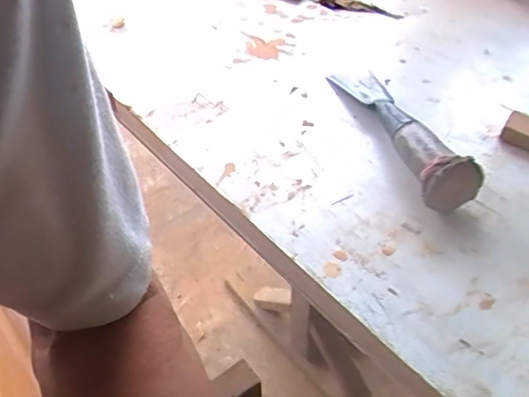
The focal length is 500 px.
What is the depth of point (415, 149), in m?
0.481
